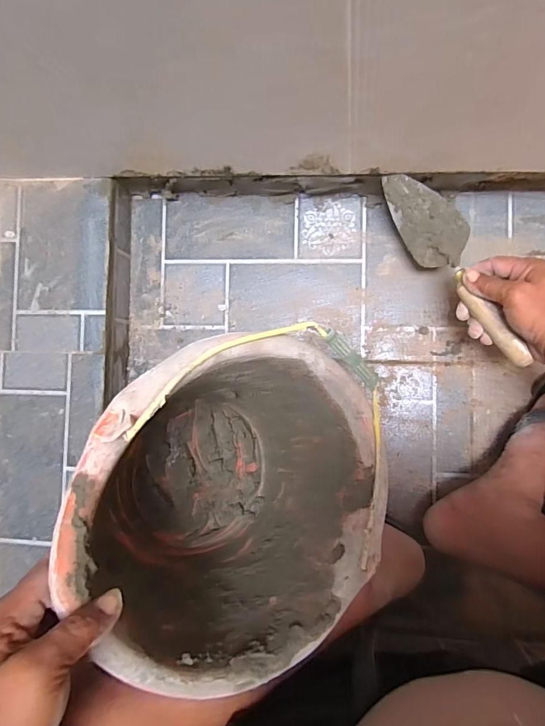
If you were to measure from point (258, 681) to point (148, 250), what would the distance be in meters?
0.552

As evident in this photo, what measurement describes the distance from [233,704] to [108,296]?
48.4cm

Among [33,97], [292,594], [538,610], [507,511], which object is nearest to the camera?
[292,594]

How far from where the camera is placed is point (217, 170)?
21.36 inches

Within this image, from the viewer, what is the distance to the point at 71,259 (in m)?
0.603

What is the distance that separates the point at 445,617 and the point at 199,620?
14.56 inches

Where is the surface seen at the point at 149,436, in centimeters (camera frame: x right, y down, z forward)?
(-14.5, 8.8, 51.6)

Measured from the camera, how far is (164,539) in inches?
20.13

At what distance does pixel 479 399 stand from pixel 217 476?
37.4 centimetres

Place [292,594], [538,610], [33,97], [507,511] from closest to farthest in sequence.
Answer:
1. [292,594]
2. [507,511]
3. [538,610]
4. [33,97]

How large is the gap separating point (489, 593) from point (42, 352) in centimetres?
70.5

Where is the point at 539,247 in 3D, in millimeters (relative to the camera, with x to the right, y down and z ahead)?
(376, -162, 560)

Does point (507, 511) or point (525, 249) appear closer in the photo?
point (507, 511)

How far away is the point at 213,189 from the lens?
61.5 cm

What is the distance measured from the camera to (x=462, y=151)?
469mm

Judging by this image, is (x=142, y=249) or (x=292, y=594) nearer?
(x=292, y=594)

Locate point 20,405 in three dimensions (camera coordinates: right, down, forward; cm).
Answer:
(-34.2, 5.8, 60.6)

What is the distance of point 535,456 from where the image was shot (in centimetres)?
49.0

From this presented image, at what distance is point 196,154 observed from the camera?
53.8 cm

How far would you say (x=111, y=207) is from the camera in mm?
597

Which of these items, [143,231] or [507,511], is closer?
[507,511]

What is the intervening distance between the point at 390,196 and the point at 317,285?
0.504 ft

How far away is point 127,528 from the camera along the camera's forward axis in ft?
1.591
